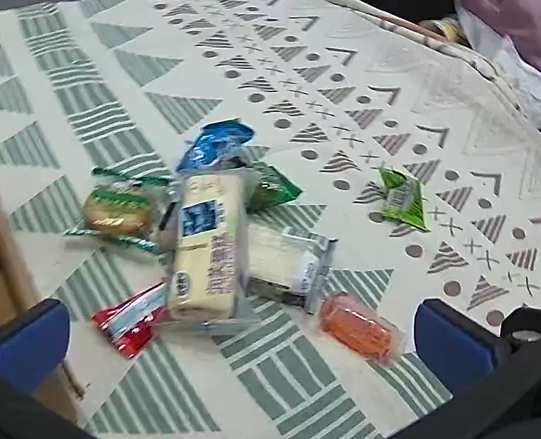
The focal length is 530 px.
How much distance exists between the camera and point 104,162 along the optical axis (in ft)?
1.42

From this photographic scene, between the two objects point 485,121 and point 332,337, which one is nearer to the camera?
point 332,337

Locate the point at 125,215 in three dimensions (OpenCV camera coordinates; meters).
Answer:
(-0.103, -0.002, 0.366)

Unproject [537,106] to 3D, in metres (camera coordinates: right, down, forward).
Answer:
(0.421, -0.169, 0.739)

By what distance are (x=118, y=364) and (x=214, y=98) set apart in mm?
319

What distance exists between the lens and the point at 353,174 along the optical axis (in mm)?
499

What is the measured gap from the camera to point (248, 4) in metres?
0.71

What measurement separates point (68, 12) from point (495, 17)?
0.64m

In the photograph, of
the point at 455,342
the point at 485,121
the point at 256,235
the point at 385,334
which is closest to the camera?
the point at 455,342

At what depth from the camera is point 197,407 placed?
0.29 meters

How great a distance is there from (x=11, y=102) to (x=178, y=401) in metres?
0.34

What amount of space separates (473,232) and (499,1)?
490 mm

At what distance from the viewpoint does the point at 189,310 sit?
311 mm

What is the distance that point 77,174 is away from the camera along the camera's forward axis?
0.41 m

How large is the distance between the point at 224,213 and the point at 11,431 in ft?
0.96

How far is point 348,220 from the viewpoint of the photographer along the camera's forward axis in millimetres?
449

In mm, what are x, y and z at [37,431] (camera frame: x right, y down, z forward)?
(-32, 30, 64)

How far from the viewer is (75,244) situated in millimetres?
359

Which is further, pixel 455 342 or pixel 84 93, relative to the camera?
pixel 84 93

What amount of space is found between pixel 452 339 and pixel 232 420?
0.21 metres

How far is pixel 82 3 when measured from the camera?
24.36 inches

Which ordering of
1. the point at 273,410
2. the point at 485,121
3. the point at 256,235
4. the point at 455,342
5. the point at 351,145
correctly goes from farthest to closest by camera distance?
the point at 485,121, the point at 351,145, the point at 256,235, the point at 273,410, the point at 455,342
